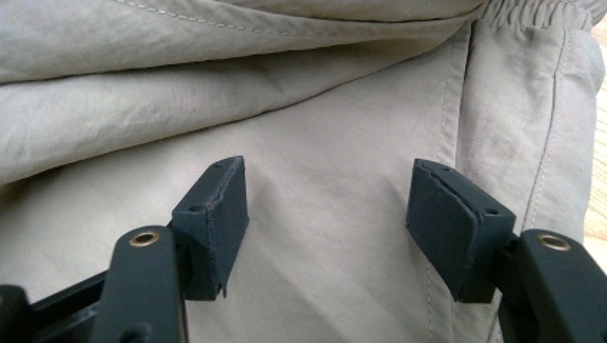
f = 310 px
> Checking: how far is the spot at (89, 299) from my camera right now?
6.5 cm
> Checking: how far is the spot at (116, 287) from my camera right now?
5.5 cm
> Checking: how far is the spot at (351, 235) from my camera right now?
12.6 cm
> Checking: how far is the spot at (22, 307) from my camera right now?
5.4 cm
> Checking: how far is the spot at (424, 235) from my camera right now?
8.8 cm
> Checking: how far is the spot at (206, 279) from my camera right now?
7.5 cm
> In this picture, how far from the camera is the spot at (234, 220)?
9.1 cm
